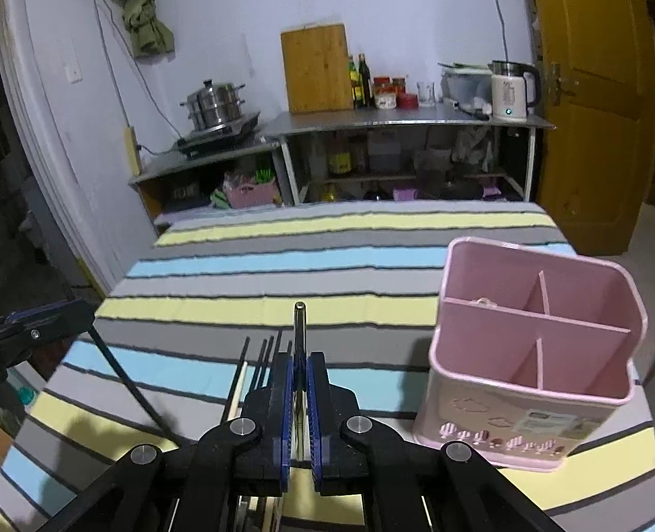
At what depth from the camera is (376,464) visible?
2.49 inches

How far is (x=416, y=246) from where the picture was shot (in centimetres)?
45.0

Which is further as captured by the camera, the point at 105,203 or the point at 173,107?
the point at 173,107

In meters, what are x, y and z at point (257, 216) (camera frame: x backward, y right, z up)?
(-0.604, -0.135, 0.096)

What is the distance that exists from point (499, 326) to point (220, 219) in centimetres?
56.1

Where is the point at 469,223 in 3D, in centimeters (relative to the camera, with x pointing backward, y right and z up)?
(-48.3, 23.2, 7.1)

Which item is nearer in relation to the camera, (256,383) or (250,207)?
(256,383)

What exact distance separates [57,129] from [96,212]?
0.41 meters

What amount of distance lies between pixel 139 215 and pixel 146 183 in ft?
0.51

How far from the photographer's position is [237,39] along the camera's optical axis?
1.26 m

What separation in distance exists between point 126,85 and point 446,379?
1681 mm

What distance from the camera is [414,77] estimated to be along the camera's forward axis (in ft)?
4.29

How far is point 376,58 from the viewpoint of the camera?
1.28 m

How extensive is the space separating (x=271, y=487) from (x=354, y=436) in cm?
2.5

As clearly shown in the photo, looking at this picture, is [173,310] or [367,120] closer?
[173,310]

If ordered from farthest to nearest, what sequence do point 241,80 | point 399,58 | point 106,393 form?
point 241,80
point 399,58
point 106,393

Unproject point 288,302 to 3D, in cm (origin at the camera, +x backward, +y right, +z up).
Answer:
(-39.0, -4.7, -4.5)

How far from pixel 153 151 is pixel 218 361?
58.14 inches

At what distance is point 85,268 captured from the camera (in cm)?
119.9

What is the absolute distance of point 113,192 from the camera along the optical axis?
114.2 centimetres

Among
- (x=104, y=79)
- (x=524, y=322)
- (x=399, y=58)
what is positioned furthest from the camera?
(x=399, y=58)

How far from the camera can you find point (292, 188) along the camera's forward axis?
49.89 inches

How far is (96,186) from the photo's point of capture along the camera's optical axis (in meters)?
1.04
